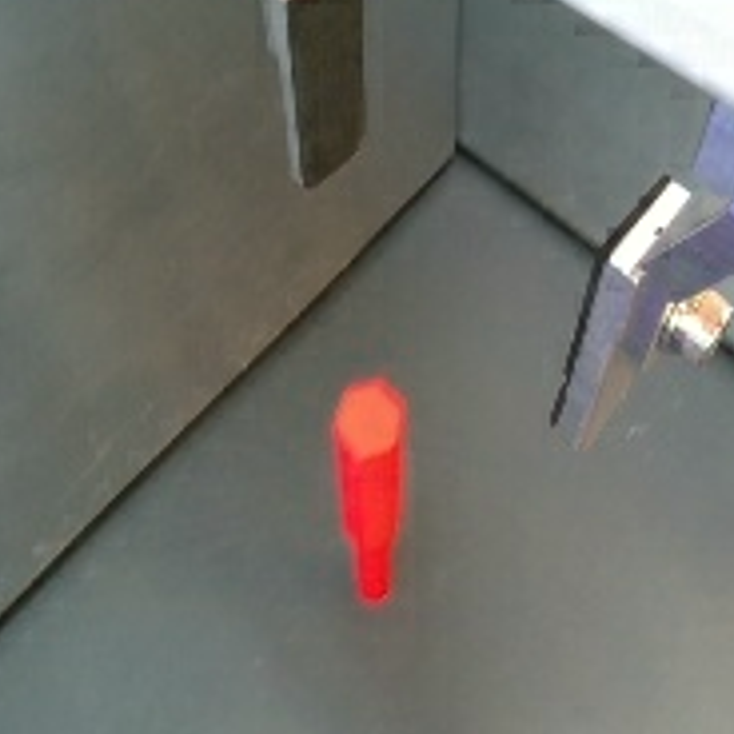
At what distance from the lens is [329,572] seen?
282 mm

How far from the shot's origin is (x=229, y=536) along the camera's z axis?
0.292 m

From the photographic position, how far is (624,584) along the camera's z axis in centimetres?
27.6

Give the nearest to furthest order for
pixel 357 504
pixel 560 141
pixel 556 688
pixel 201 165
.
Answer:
1. pixel 357 504
2. pixel 556 688
3. pixel 201 165
4. pixel 560 141

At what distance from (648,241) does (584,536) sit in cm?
20.1

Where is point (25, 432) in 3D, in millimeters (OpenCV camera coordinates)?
(-145, 21, 273)

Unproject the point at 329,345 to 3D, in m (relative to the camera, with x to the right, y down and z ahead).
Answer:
(-0.020, -0.009, 0.344)

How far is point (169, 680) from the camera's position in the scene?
0.858 ft

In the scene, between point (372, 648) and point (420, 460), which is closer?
point (372, 648)

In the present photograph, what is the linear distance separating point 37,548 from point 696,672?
0.287 m

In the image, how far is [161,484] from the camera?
305mm

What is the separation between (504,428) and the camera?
1.039 feet

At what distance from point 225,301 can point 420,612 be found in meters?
0.150

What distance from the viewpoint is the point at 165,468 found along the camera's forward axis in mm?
310

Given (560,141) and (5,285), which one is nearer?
(5,285)

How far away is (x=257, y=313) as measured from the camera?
13.02 inches

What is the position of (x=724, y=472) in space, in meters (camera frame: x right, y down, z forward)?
(0.180, 0.040, 0.302)

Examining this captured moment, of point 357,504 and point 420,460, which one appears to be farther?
point 420,460

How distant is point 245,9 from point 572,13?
0.189m

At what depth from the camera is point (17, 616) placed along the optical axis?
276 millimetres

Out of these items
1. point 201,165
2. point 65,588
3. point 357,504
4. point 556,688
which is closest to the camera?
point 357,504

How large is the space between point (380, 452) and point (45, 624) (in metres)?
0.175

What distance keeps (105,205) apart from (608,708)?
0.900 ft
